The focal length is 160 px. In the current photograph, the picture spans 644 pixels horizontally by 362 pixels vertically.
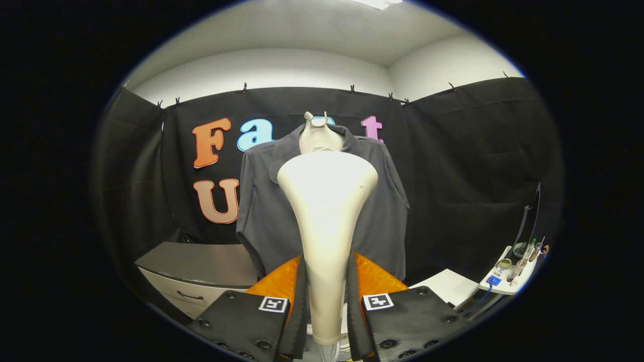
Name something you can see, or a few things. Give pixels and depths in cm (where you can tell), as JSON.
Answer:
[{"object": "white tray", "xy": [504, 289]}, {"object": "dark grey shirt", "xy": [261, 201], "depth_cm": 36.9}]

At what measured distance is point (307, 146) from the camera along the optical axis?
1.349ft

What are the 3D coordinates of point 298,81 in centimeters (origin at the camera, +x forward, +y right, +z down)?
(117.9, -25.6, -109.9)

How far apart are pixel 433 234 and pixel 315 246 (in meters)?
1.492

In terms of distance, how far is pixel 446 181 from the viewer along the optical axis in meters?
1.104

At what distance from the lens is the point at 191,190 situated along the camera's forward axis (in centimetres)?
92.8

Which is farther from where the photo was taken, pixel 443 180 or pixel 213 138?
pixel 443 180

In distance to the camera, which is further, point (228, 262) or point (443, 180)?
point (443, 180)

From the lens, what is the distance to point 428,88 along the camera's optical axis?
1.208m

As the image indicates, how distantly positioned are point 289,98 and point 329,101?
1.031 feet

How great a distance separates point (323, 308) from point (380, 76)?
2248 mm

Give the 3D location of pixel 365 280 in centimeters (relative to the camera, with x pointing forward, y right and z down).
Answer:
(8.9, 2.5, 7.0)

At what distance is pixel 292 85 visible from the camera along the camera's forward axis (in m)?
1.159

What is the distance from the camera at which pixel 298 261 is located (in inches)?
4.80

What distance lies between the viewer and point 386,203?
44.1 centimetres

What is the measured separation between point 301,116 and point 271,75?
670mm

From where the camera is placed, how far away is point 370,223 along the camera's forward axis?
425 mm

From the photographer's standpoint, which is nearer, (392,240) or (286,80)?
(392,240)
